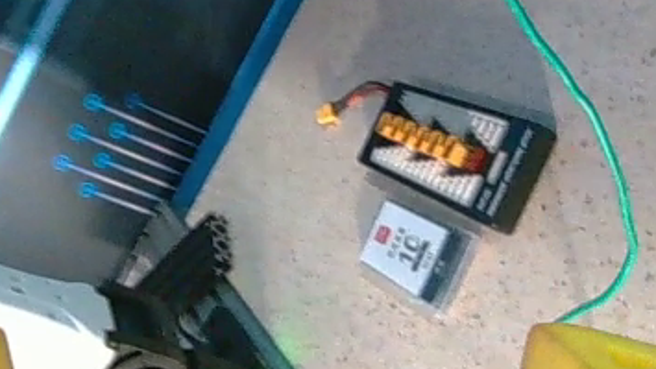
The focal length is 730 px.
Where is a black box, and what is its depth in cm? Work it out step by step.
Position in the image: (468, 155)
Endpoints: (433, 200), (476, 104)
Span in pixels = sqrt((476 - 433)^2 + (200 - 104)^2) = 105 px
Physical span ≈ 6.8 cm
Distance from the camera = focal length * physical span / span in pixels = 730 * 6.8 / 105 = 47.3 cm
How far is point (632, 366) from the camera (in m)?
0.077
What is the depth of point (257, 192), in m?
0.671
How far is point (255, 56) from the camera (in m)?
0.796
